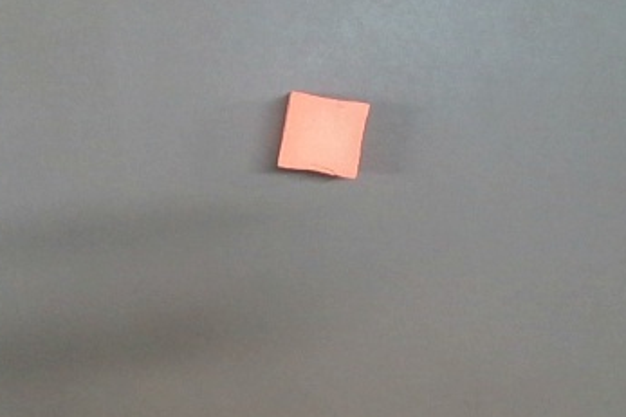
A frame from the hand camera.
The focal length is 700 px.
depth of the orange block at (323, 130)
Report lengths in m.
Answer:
Approx. 0.584 m.
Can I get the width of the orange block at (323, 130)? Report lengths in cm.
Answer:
Approx. 6.5 cm.
